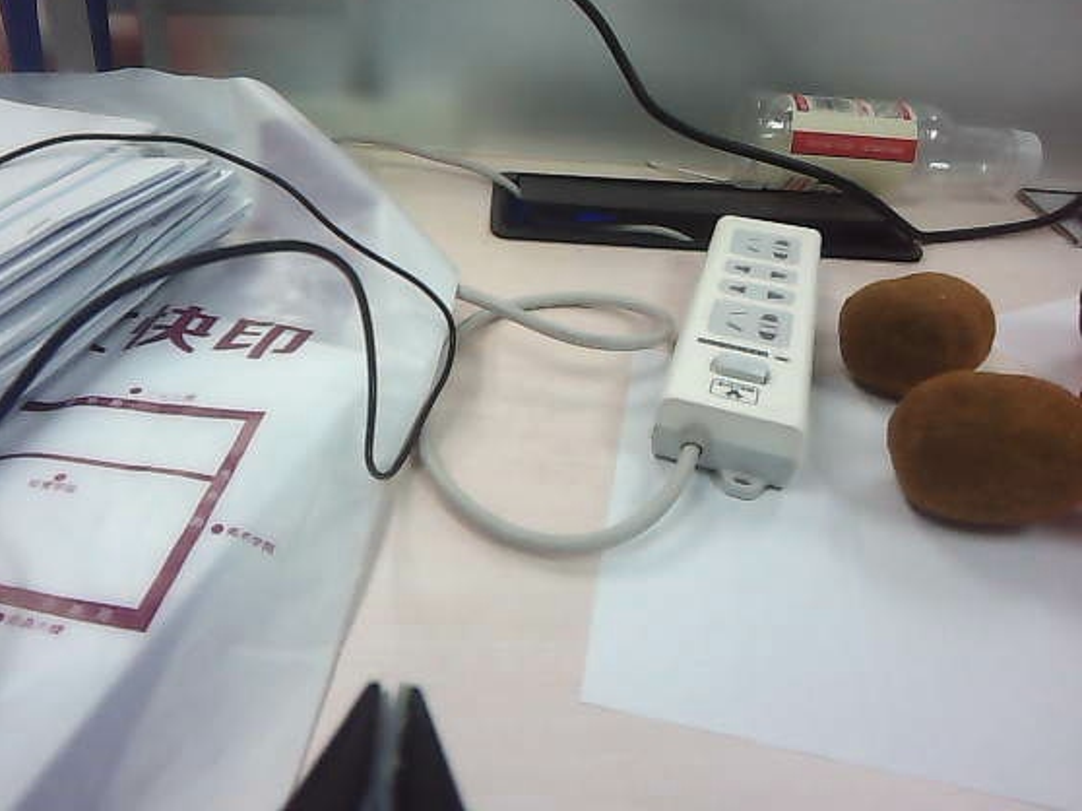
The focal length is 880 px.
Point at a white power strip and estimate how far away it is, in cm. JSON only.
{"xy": [739, 375], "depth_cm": 35.6}
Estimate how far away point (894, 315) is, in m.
0.39
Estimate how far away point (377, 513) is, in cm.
32.5
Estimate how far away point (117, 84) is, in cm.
47.7
